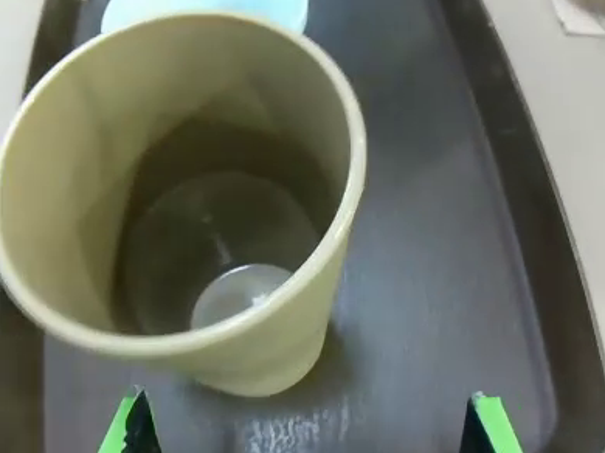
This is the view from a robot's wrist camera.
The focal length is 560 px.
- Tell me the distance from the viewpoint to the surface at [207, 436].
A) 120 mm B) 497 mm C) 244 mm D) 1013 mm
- C) 244 mm
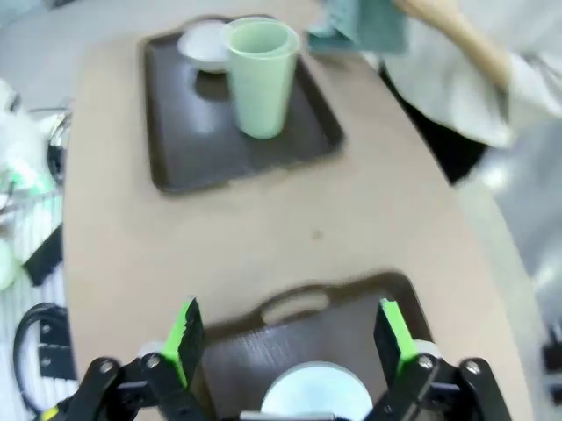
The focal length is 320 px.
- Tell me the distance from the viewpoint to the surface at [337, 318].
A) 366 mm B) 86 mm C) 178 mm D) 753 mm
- A) 366 mm
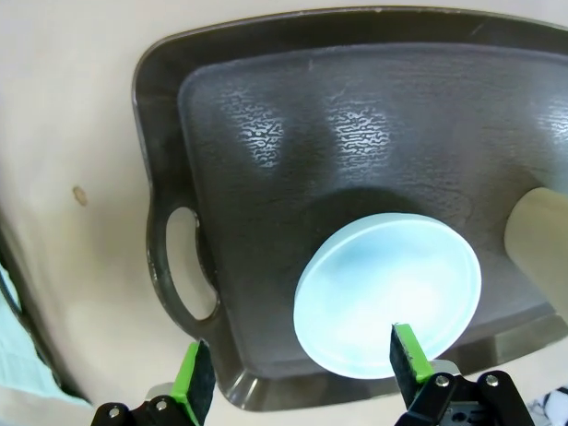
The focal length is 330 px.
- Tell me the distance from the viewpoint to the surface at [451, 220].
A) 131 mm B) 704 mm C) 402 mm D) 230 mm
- D) 230 mm
